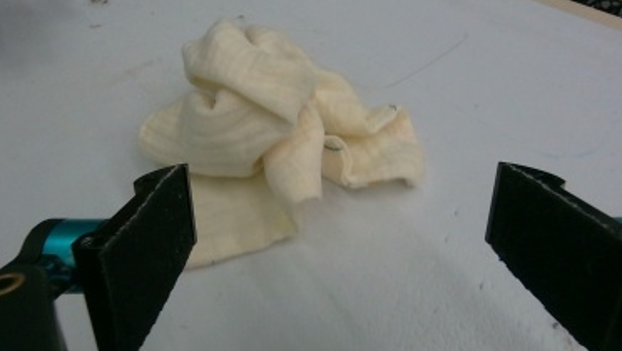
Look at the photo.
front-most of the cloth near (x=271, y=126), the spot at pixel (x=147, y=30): cloth near (x=271, y=126)
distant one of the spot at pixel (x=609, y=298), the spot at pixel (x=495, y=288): spot at pixel (x=495, y=288)
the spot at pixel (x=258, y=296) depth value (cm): 17.2
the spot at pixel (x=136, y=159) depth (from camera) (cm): 22.5
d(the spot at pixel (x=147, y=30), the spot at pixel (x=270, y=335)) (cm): 29.1
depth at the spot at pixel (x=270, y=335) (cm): 16.1
